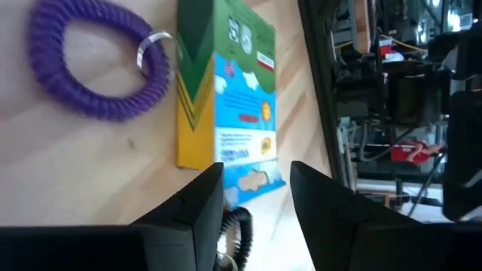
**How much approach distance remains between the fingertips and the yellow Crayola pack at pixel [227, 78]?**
Approx. 35 mm.

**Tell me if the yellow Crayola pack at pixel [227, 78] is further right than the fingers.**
Nope.

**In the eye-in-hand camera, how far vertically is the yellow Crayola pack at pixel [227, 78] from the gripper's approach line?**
Up 38 mm.

